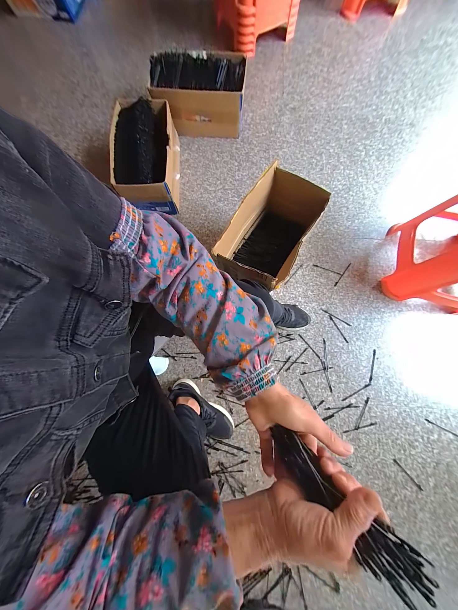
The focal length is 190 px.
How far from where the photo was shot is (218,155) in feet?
2.852

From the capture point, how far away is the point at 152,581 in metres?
0.185

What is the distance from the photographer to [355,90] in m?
0.925

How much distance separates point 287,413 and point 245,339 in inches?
3.85

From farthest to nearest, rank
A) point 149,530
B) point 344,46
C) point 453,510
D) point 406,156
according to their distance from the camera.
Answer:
point 344,46, point 406,156, point 453,510, point 149,530

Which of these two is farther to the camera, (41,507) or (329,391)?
(329,391)

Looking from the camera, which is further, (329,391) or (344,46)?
(344,46)

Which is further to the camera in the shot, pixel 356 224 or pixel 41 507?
pixel 356 224

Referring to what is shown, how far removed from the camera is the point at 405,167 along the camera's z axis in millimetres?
851

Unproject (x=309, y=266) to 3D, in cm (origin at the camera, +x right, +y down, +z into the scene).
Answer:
(32.1, -15.4, 77.0)

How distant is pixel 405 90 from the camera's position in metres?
0.920

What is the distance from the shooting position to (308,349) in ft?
2.317

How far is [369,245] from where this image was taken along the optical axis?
778 millimetres

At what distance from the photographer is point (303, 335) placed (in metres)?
0.717

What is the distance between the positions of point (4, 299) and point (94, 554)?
0.259 meters

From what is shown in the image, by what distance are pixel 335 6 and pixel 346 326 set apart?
1725 mm

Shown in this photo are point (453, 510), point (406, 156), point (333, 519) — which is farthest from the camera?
point (406, 156)

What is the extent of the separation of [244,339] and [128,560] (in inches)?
10.06

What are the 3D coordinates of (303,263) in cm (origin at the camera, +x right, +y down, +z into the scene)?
(29.8, -16.8, 77.2)

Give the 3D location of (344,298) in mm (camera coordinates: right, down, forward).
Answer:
(446, -25, 739)

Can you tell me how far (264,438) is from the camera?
0.270 metres

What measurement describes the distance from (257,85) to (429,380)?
4.767ft

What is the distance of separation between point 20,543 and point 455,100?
1.828 meters
